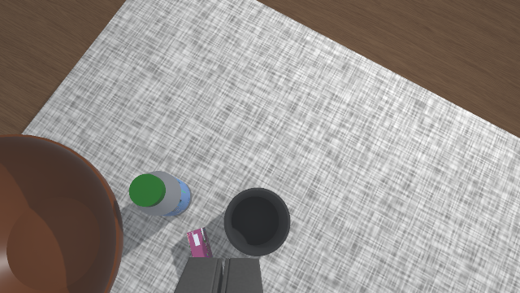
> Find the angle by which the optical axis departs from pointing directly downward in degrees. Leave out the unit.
13
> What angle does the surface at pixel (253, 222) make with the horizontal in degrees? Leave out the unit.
0
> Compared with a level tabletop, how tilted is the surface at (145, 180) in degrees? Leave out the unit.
0
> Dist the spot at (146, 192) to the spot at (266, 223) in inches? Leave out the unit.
7
